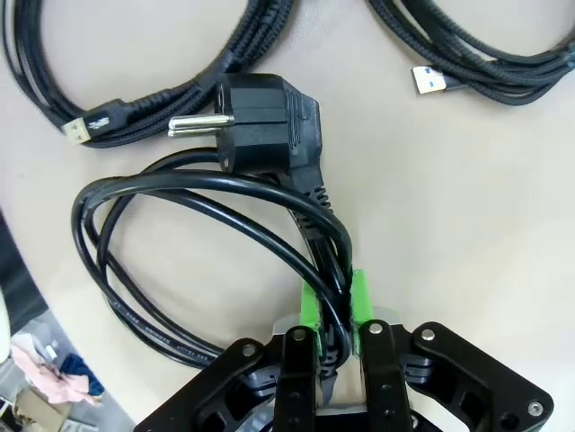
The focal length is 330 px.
[request] I'd like to know the distance between point 124,238 and point 413,243. [cm]
[reply] 16.5
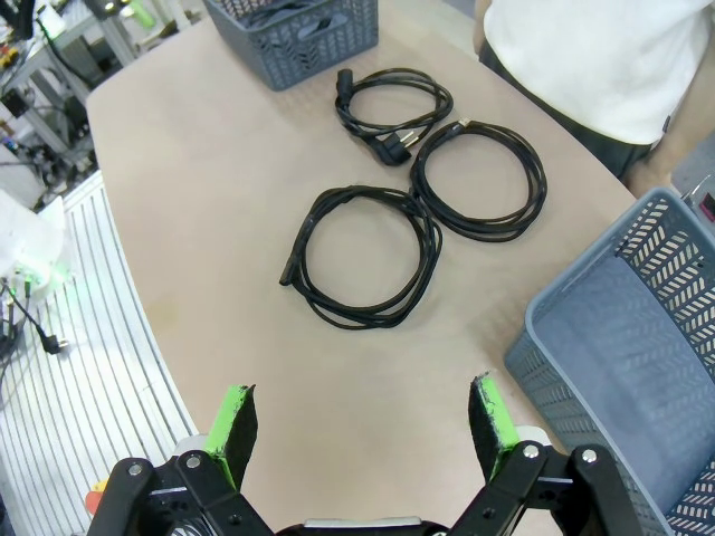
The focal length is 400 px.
[request] I'd like to know the distance between point 441,275 and point 626,307. [cm]
[reply] 22.0
